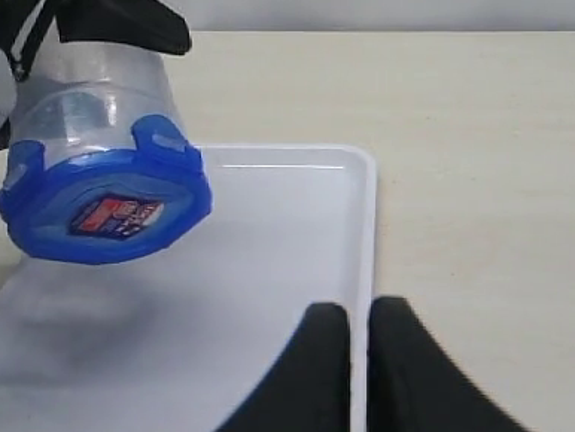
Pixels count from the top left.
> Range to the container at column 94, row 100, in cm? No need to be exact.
~29 cm.
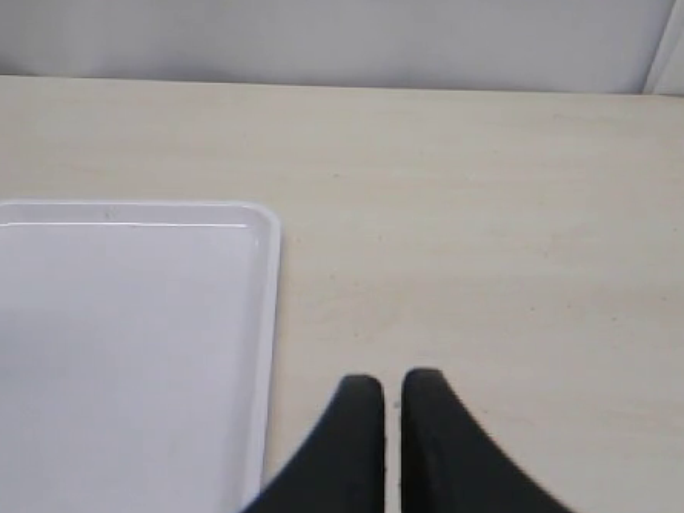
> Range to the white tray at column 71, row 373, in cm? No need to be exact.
~39 cm.
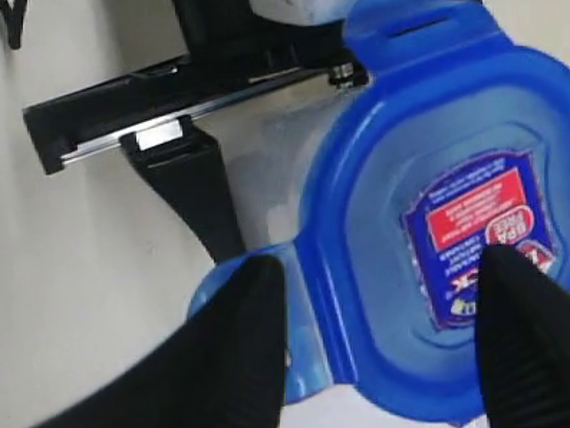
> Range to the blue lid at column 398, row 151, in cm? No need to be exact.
~15 cm.
